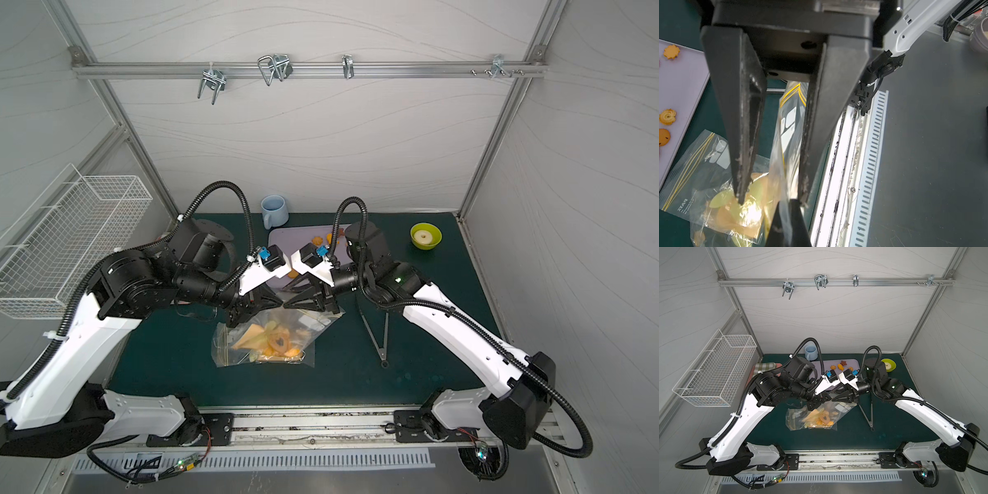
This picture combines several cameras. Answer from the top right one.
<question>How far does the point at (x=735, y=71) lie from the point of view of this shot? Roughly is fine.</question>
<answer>Relative to the camera, the point at (x=735, y=71) sits at a depth of 77 millimetres.</answer>
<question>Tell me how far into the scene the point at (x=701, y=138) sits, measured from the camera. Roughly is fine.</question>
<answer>The point at (x=701, y=138) sits 391 millimetres from the camera.</answer>
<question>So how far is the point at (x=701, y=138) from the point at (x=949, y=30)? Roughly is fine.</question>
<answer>The direct distance between the point at (x=701, y=138) and the point at (x=949, y=30) works out to 828 millimetres.</answer>
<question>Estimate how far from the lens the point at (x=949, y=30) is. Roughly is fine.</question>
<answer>The distance from the camera to the point at (x=949, y=30) is 666 millimetres.</answer>
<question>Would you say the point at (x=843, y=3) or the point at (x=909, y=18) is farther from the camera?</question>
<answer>Between the point at (x=843, y=3) and the point at (x=909, y=18), the object deeper in the scene is the point at (x=909, y=18).</answer>
